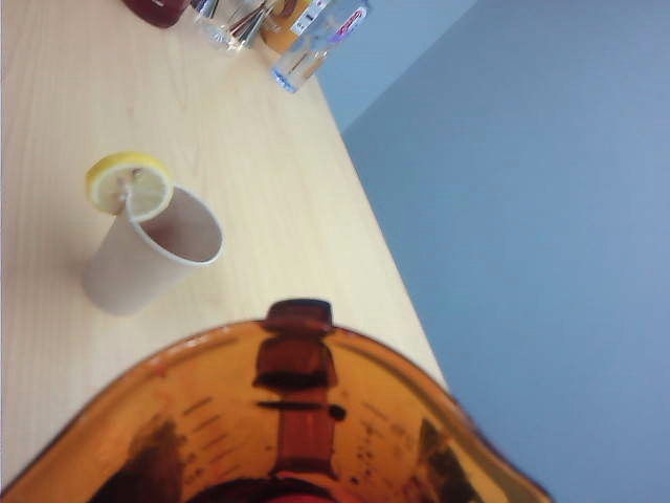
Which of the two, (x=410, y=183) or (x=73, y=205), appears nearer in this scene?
(x=73, y=205)

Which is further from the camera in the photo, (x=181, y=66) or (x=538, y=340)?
(x=538, y=340)

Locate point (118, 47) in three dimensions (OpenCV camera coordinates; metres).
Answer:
(-0.272, -0.247, 0.585)

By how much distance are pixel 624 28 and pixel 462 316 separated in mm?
1237

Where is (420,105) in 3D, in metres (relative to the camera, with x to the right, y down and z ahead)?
(0.398, -0.725, 2.393)

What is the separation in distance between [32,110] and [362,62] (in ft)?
7.226

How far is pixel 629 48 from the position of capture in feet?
5.714

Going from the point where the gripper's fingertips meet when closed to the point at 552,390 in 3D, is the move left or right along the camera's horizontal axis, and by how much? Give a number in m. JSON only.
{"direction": "right", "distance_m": 0.673}

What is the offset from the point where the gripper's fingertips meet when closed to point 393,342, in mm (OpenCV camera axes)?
(80, 89, 558)

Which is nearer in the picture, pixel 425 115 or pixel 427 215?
pixel 427 215

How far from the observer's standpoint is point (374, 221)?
0.846 metres

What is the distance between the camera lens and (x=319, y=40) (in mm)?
857

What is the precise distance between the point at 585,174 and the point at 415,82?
1.106 m

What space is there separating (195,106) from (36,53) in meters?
0.194

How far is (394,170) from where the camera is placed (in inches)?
93.19

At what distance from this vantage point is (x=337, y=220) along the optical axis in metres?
0.746

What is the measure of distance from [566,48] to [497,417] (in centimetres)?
145.5

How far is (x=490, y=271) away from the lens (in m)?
1.789

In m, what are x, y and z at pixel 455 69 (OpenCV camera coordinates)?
(0.556, -0.871, 2.312)

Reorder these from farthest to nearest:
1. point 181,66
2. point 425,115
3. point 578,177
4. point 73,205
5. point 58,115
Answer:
point 425,115, point 578,177, point 181,66, point 58,115, point 73,205

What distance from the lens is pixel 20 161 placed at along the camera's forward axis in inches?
15.43

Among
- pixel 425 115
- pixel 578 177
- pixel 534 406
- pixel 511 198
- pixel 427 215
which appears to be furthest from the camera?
pixel 425 115

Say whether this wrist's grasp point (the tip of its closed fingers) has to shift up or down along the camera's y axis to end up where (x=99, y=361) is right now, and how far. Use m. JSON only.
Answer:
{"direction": "down", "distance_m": 0.043}

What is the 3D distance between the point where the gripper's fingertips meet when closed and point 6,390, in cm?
28.1

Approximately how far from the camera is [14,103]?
421 mm

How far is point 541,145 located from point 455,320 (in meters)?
0.751

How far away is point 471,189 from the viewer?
6.559 feet
